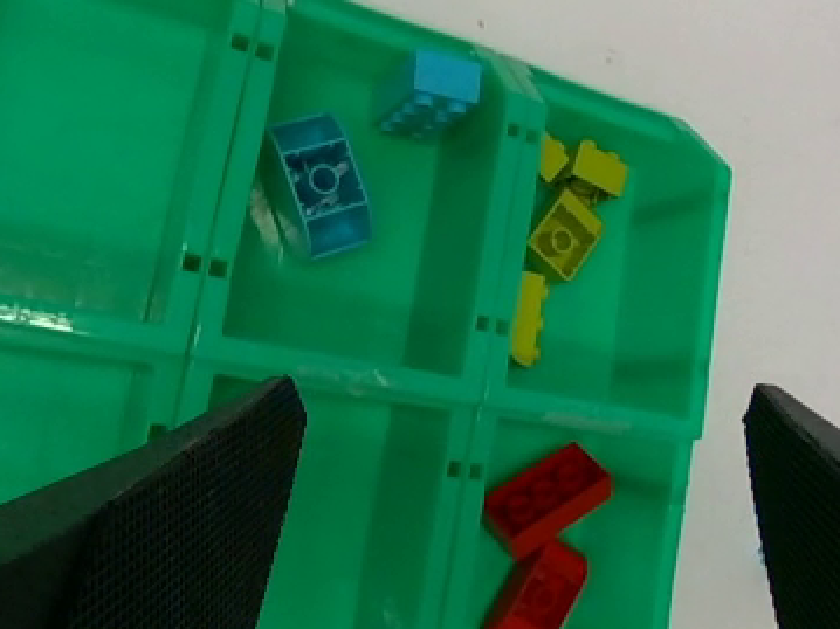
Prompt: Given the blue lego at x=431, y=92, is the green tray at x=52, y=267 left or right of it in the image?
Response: left

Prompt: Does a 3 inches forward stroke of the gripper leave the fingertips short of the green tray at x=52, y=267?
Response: yes

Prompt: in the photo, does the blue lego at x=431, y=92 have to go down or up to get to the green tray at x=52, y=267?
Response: down

